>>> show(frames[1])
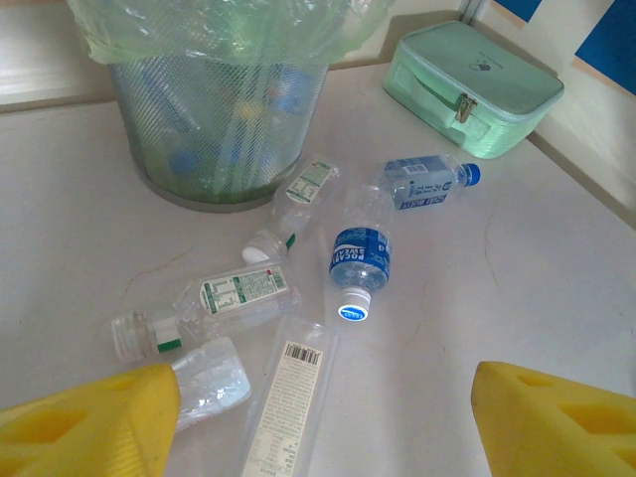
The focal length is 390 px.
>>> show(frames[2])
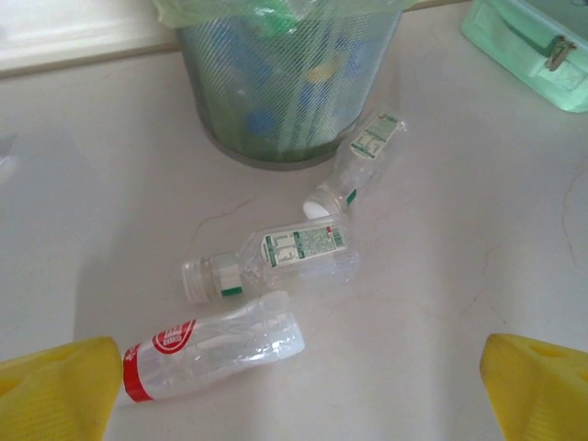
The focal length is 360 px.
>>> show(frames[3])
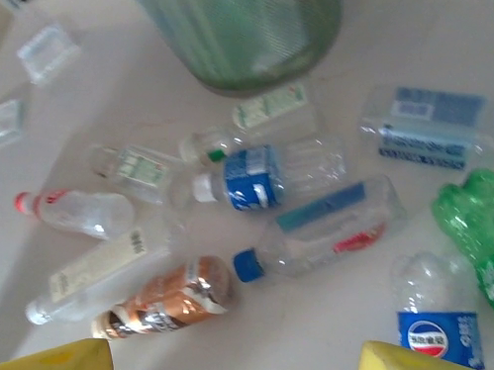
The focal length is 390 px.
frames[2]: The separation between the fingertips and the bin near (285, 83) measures 291 mm.
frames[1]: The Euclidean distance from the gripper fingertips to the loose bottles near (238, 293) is 260 mm.
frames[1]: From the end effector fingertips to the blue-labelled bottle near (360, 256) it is 303 mm.
